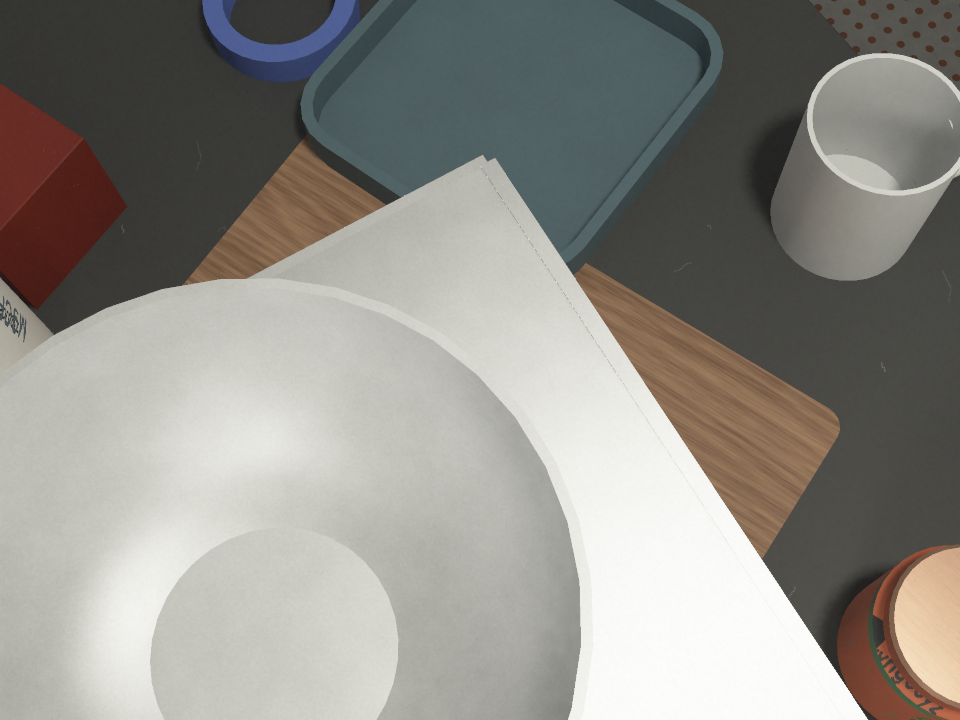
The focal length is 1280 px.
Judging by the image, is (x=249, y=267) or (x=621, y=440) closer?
(x=621, y=440)

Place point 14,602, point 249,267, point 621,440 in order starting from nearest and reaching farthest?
1. point 14,602
2. point 621,440
3. point 249,267

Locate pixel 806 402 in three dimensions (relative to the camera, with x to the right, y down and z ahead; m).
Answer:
(0.195, 0.025, 0.764)

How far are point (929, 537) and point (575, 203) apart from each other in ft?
0.96

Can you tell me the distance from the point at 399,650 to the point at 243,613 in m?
0.05

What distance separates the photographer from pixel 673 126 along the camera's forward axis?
0.80 m

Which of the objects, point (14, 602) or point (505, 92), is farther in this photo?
point (505, 92)

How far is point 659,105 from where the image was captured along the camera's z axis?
83.5 centimetres

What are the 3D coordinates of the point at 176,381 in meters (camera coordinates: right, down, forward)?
(-0.090, 0.006, 0.379)

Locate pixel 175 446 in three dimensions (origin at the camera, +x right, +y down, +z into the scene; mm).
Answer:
(-93, 26, 390)

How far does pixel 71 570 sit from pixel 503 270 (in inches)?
6.55

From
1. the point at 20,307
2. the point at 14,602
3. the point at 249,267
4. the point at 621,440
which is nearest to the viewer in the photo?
the point at 14,602

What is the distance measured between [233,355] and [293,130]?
491 mm

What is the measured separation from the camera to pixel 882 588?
64.2 cm

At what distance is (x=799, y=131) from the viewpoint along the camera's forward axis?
726mm

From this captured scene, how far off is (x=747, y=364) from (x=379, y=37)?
0.33 meters

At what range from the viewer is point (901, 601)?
620 millimetres

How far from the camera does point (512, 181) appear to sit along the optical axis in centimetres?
81.9

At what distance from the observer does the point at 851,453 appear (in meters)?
0.75

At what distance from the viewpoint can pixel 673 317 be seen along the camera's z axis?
0.79 m

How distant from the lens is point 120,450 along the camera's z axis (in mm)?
383

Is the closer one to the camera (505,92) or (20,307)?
(20,307)

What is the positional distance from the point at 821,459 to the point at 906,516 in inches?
2.25
